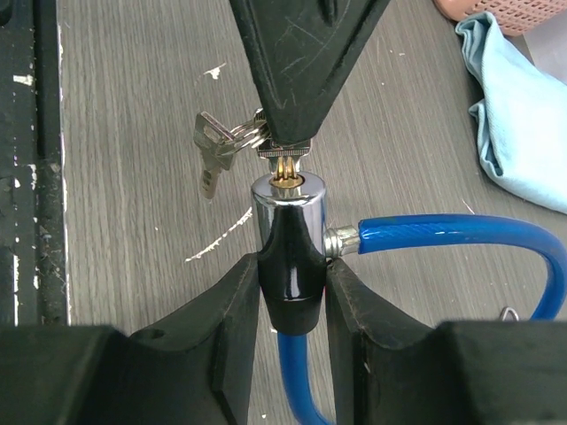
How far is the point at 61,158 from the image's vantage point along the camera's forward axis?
0.704 feet

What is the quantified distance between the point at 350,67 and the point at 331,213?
7.92 inches

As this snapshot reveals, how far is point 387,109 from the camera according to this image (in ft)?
1.255

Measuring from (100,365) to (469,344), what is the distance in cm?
3.2

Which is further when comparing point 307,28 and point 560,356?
point 307,28

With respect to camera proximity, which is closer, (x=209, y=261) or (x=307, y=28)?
(x=307, y=28)

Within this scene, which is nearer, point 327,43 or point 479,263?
point 327,43

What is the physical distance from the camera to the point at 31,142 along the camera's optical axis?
0.688 feet

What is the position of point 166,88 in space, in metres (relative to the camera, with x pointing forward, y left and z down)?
(0.262, 0.079, -0.084)

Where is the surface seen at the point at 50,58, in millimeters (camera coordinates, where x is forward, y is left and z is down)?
(229, 137, -90)

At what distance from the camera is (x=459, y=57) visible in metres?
0.500

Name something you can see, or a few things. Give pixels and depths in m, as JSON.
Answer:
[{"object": "small silvery key", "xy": [284, 161], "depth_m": 0.120}, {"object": "spare key", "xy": [211, 159], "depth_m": 0.129}]

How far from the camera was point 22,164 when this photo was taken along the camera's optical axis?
204 millimetres

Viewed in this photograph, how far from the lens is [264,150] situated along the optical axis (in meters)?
0.119

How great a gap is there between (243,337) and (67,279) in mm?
146

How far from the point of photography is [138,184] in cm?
23.2

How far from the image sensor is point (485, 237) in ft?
0.491

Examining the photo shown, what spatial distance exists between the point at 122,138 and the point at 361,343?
0.702 ft
